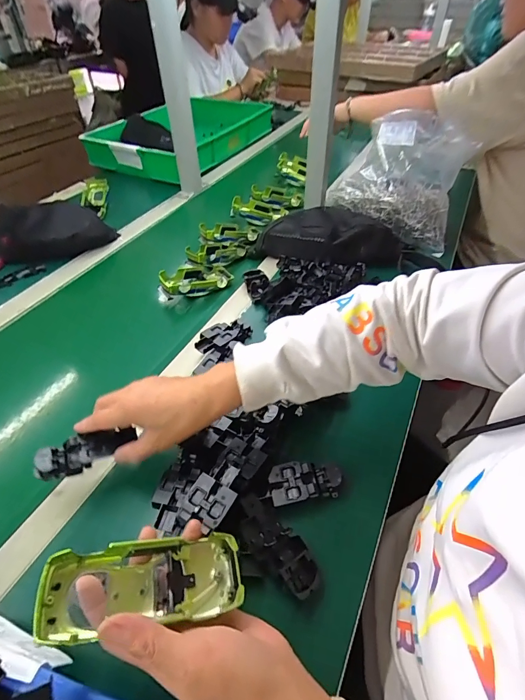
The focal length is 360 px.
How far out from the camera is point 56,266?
0.732m

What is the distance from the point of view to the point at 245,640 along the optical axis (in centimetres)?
23.3

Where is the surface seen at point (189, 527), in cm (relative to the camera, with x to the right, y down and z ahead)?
(-5.9, 14.3, 28.6)

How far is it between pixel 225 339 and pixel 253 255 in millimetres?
264

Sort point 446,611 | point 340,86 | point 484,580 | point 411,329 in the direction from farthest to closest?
1. point 340,86
2. point 411,329
3. point 446,611
4. point 484,580

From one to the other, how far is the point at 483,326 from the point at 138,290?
0.860 metres

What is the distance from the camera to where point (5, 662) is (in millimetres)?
240

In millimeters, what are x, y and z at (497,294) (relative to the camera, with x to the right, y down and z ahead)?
(174, -41, 269)

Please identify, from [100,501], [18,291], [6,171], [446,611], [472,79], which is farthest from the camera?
[6,171]

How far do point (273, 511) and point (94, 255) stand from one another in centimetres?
64.7

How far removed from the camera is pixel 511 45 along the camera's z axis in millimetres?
871

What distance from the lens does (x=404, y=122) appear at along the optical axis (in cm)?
76.3

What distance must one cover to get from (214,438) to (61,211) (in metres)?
0.590

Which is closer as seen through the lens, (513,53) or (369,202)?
(369,202)

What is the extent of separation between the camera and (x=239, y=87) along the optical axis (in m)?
1.534

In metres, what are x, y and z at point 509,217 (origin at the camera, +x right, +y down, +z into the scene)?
(0.684, -0.364, 1.010)

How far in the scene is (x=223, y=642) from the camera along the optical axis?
0.725 ft

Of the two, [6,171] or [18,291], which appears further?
[6,171]

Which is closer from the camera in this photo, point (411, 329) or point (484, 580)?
point (484, 580)

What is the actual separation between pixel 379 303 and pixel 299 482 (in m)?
0.203

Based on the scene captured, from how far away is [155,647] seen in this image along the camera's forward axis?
0.679ft

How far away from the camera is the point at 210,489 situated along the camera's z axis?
35.3 centimetres

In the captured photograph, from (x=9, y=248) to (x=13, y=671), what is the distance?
70.9cm
